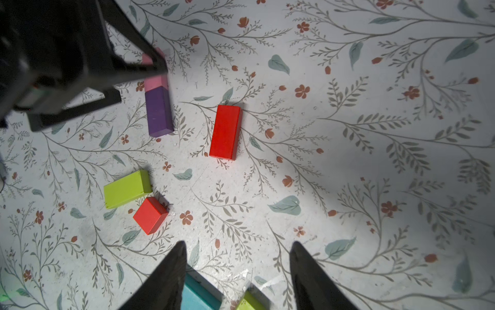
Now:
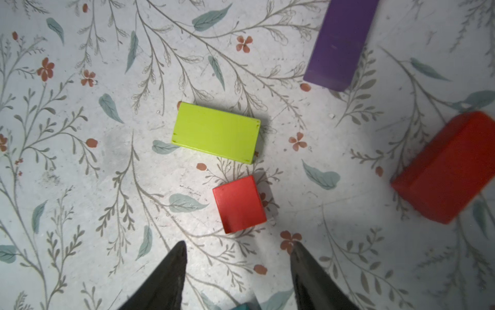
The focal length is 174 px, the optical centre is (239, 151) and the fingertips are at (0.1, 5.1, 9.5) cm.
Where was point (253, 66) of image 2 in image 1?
[133, 146]
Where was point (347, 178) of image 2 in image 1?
[194, 168]
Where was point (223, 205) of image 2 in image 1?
[141, 222]
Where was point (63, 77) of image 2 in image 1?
[49, 214]
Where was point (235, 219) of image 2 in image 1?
[151, 225]
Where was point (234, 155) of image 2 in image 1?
[135, 193]
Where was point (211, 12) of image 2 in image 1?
[105, 135]
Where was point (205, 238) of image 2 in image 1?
[147, 247]
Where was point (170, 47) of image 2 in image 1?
[94, 164]
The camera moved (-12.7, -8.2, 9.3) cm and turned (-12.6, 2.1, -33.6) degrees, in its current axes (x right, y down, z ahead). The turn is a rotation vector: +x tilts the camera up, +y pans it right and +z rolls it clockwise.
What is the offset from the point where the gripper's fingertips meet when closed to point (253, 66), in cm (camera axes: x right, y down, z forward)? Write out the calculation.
Same point in image 1: (133, 146)
Lens distortion: small
Corrected for the turn = (133, 146) rotated by (12.6, -2.1, 33.6) degrees = (151, 42)
Parallax in x = 151 - 253 = -102 px
Pixels from centre = 151 - 239 = -88 px
Depth = (focal length × move right - pixels from centre × move ahead) / parallax = (174 × (-12.7) - (-88) × 9.3) / (-102) = (-2209.8 - (-818.4)) / (-102) = -1391.4 / (-102) = 13.6 cm
Right of the camera ≈ 1.1 cm
Down from the camera ≈ -6.2 cm
From the fingertips = (right, down, depth) - fingertips = (1.1, -6.2, 13.6) - (0.1, 5.1, 9.5) = (1.0, -11.3, 4.1) cm
Between the fingers? no
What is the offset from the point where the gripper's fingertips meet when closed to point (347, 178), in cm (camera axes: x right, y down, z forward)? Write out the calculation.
Same point in image 1: (194, 168)
Lens distortion: small
Corrected for the turn = (194, 168) rotated by (12.6, -2.1, 33.6) degrees = (196, 101)
Parallax in x = 196 - 347 = -151 px
Pixels from centre = 196 - 239 = -43 px
Depth = (focal length × move right - pixels from centre × move ahead) / parallax = (174 × (-12.7) - (-43) × 9.3) / (-151) = (-2209.8 - (-399.9)) / (-151) = -1809.9 / (-151) = 12.0 cm
Right of the camera ≈ 7.4 cm
Down from the camera ≈ 1.7 cm
From the fingertips = (right, down, depth) - fingertips = (7.4, 1.7, 12.0) - (0.1, 5.1, 9.5) = (7.3, -3.4, 2.5) cm
Between the fingers? no
